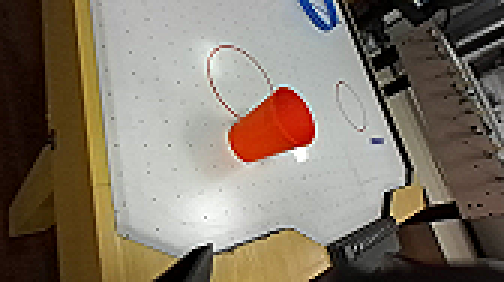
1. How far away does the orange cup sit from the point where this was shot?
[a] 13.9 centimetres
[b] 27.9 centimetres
b
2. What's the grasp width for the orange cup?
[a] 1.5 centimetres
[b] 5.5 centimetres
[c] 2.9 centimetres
b
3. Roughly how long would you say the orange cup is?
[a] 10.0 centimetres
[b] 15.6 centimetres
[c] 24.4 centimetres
a
